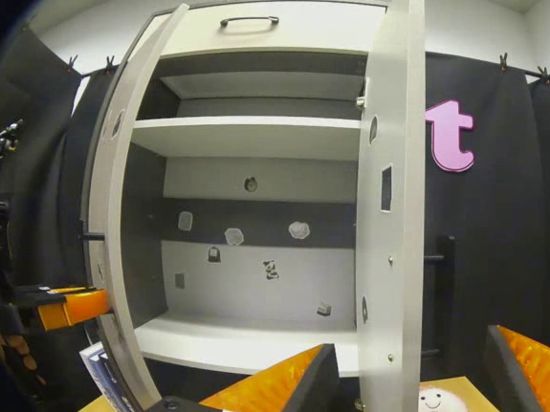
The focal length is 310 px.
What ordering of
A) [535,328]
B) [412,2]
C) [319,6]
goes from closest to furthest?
[412,2] < [319,6] < [535,328]

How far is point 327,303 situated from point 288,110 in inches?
21.29

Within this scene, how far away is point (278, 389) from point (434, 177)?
0.867m

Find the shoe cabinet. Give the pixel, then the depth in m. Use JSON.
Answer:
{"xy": [251, 206], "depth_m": 0.746}

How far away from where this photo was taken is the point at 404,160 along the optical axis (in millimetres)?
198

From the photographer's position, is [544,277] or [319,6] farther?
[544,277]

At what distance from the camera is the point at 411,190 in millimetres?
191

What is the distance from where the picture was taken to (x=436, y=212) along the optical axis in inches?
31.35

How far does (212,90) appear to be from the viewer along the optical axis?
69.5cm

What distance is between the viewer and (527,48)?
1.155 m

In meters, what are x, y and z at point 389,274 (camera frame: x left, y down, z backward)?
(-0.089, 0.063, -0.226)

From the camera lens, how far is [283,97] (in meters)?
0.730

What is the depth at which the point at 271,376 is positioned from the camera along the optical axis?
115mm

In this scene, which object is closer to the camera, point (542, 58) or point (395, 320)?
point (395, 320)

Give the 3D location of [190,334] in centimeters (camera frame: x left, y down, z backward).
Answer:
(20.8, 29.4, -59.7)

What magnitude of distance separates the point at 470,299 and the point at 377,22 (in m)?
0.886

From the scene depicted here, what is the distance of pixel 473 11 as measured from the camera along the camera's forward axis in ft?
4.023

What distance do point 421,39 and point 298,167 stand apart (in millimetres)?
546
